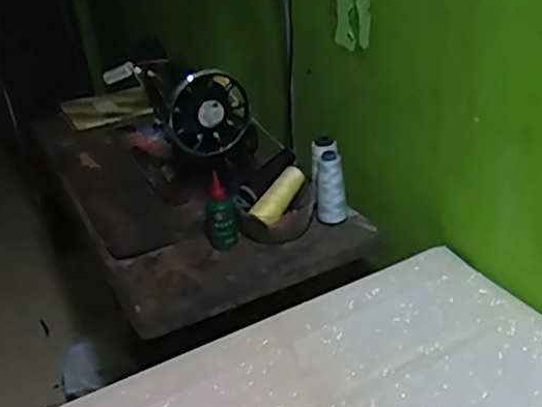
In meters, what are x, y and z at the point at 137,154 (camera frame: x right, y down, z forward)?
(-0.241, -0.088, 1.160)

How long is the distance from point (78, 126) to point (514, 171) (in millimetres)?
921

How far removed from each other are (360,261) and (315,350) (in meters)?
0.236

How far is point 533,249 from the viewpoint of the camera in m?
0.753

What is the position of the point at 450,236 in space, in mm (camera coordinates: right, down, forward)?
(246, 45, 877)

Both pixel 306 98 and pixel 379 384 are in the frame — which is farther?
pixel 306 98

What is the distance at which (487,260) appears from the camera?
0.836 meters

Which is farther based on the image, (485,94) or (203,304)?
(203,304)

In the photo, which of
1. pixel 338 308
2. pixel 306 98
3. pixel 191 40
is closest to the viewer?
pixel 338 308

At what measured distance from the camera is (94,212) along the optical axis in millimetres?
1079

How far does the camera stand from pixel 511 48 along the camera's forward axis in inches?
26.54

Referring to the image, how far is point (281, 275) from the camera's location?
2.972 feet

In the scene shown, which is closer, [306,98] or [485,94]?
[485,94]

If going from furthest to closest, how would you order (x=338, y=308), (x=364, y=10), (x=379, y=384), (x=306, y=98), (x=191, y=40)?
(x=191, y=40) → (x=306, y=98) → (x=364, y=10) → (x=338, y=308) → (x=379, y=384)

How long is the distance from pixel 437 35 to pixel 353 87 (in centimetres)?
19.7

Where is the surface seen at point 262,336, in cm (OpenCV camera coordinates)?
(-1.0, 15.8, 76.7)

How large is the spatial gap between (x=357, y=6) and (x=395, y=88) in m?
0.126

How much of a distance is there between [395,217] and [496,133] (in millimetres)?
275

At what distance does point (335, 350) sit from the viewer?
74.0 cm

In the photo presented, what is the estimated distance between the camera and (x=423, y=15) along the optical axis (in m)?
0.809

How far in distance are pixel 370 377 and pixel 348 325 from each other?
0.262 feet

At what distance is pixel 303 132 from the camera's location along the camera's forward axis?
1.121 meters

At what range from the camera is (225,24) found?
1255 mm
